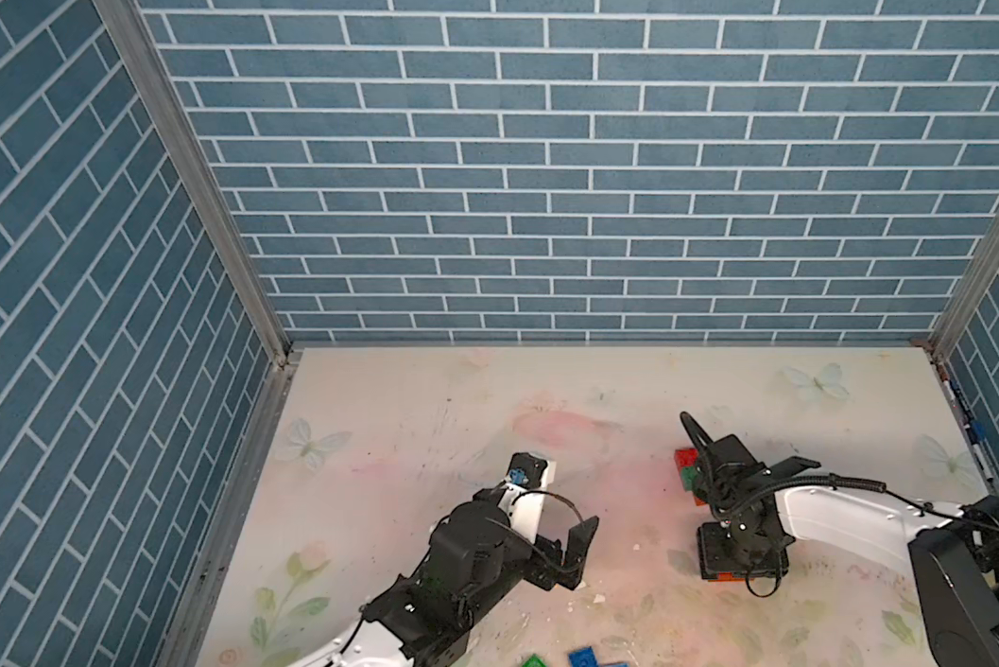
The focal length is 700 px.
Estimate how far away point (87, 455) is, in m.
0.786
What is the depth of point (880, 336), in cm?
127.1
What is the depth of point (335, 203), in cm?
105.3
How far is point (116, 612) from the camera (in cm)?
83.8
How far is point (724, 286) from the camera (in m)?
1.173
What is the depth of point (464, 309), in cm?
121.3
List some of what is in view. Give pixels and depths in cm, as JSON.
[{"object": "dark blue lego brick", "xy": [584, 663], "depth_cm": 86.8}]
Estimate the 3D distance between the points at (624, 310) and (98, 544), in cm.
82.2
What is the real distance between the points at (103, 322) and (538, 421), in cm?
59.7
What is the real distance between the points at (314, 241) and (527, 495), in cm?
65.3
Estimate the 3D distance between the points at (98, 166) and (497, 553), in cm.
65.6
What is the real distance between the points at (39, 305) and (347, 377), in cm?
50.5
